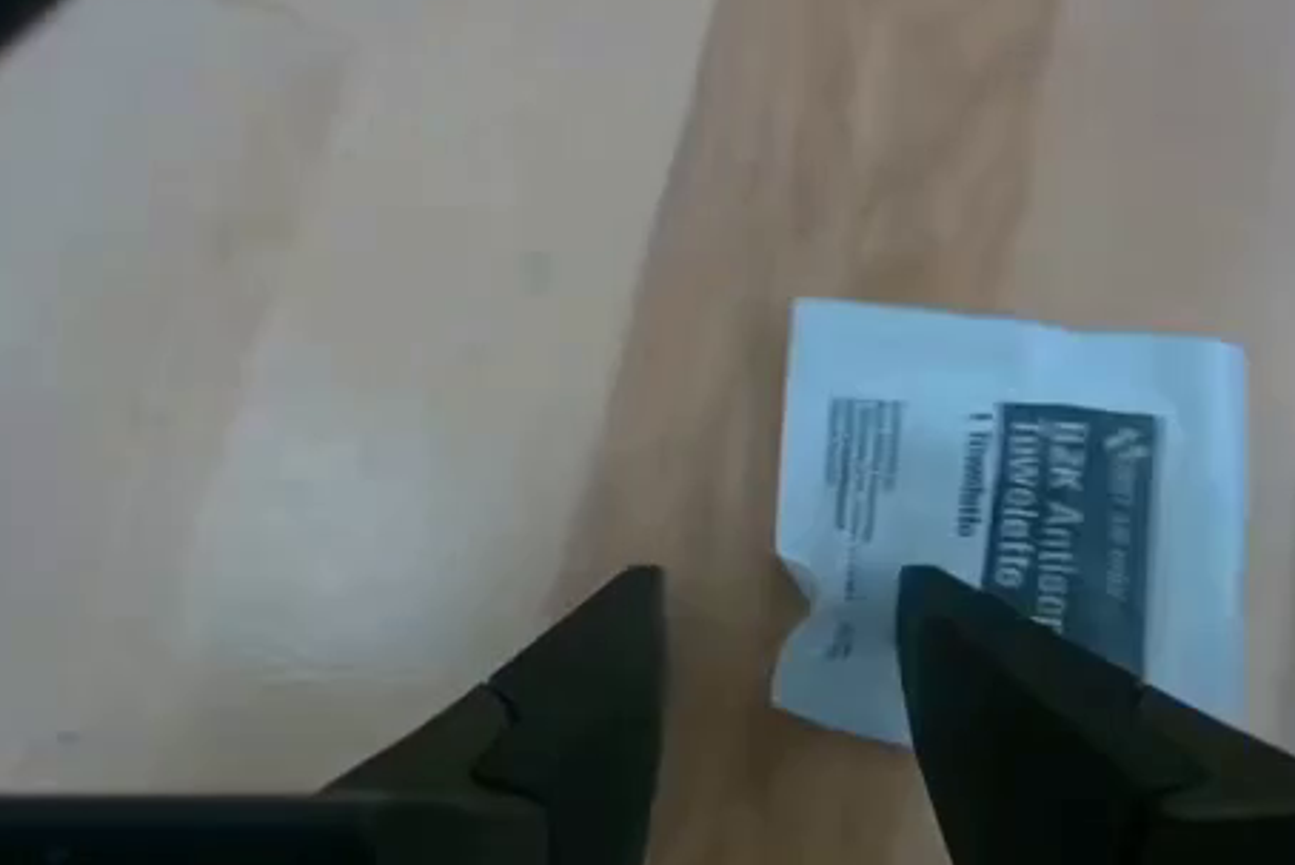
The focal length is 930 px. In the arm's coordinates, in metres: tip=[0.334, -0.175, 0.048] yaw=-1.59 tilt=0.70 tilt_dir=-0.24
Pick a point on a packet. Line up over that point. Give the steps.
Packet: at (1014, 549)
Spot straight below the gripper: (758, 632)
Offset right in the picture ≈ 0.031 m
Offset up in the picture ≈ 0.010 m
Picture right, in the arm's axes = (cos(yaw), sin(yaw)) = (cos(-1.59), sin(-1.59)) = (-0.019, -1.000)
Picture up, in the arm's axes = (-sin(yaw), cos(yaw)) = (1.000, -0.019)
Move = offset right × picture right + offset up × picture up = 0.031 × (-0.019, -1.000) + 0.010 × (1.000, -0.019) = (0.009, -0.031) m
Goal = tip + move = (0.334, -0.175) + (0.009, -0.031) = (0.343, -0.206) m
Distance to move = √(0.009² + (-0.031)²) = 0.032 m
Lined up before moving (within 0.02 m)? 0.032 ≥ 0.02, so no
